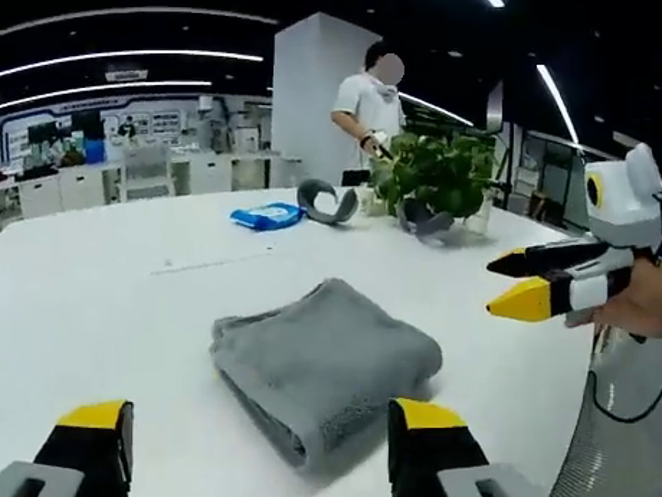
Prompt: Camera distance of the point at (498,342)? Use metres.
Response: 0.38 m

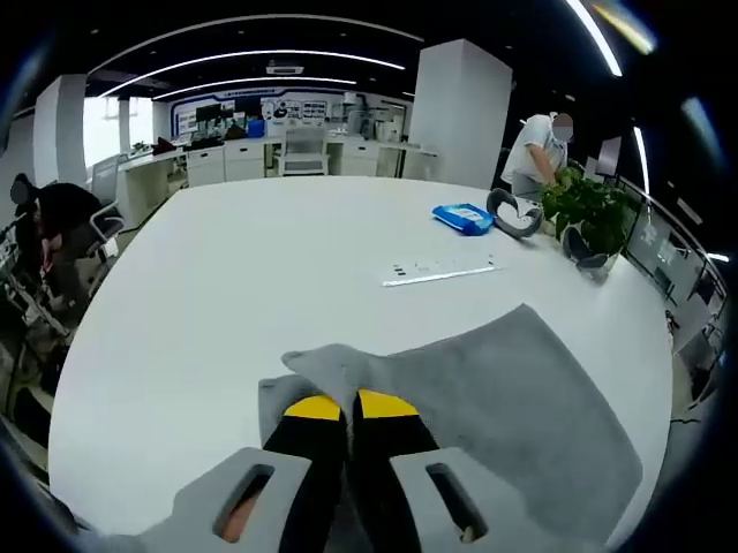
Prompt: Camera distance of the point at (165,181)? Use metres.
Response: 2.39 m

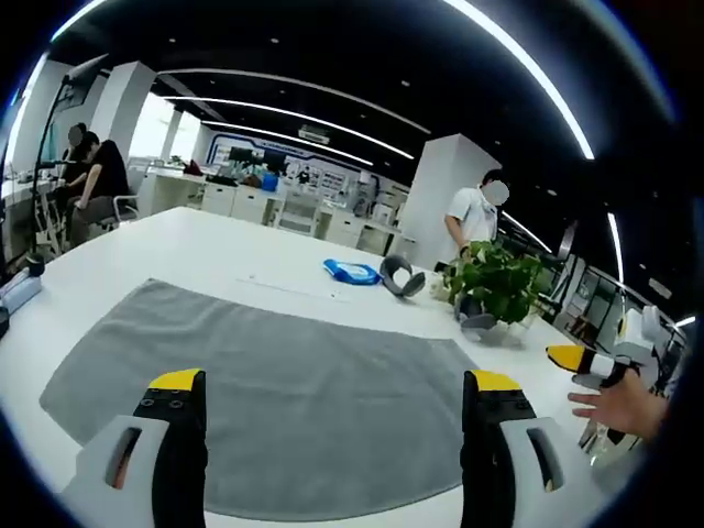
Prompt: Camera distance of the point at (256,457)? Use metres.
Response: 0.15 m

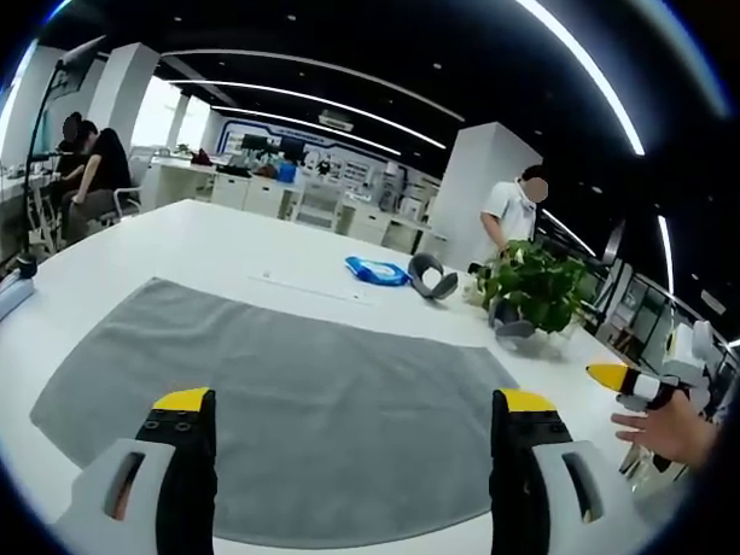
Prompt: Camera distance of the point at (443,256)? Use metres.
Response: 3.39 m

